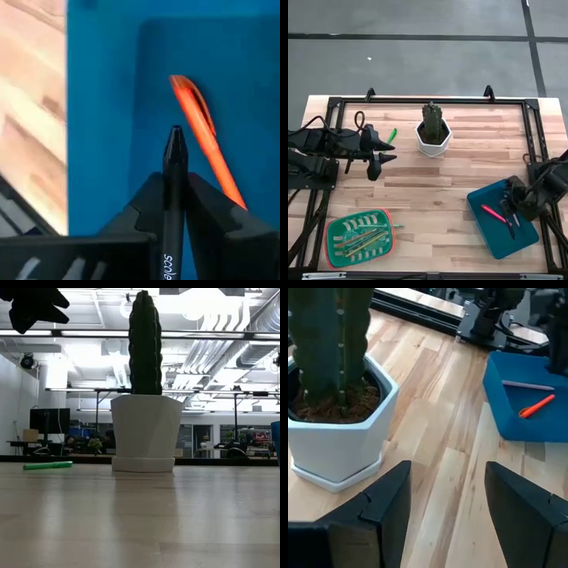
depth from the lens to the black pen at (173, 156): 9.4 centimeters
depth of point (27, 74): 30.6 centimeters
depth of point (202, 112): 19.6 centimeters
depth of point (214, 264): 7.0 centimeters
